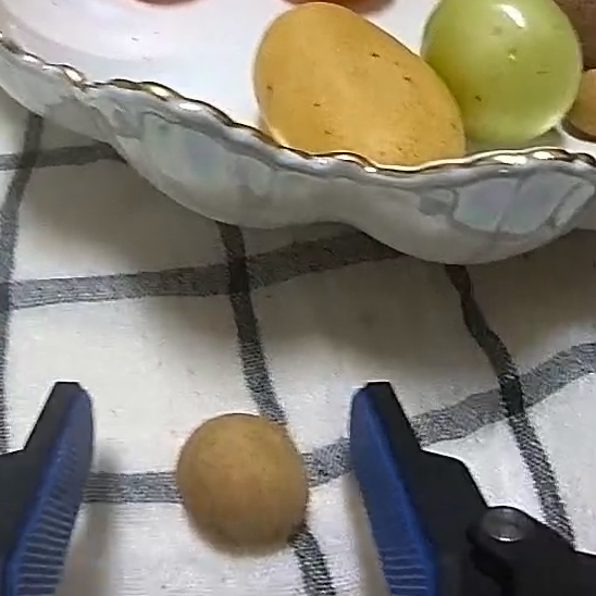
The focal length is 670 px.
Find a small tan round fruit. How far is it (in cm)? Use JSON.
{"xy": [240, 480], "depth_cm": 11.7}
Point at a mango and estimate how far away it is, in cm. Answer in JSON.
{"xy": [355, 88], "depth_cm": 15.2}
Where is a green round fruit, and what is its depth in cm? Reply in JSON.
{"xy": [501, 56], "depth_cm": 16.0}
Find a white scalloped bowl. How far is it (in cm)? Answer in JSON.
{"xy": [121, 132], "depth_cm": 12.4}
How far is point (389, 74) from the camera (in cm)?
15.5
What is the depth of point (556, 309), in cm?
16.3
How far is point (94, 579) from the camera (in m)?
0.12
